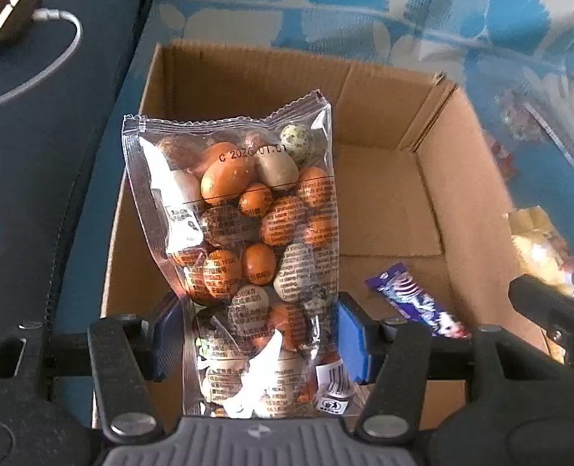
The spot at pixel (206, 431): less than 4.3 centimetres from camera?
no
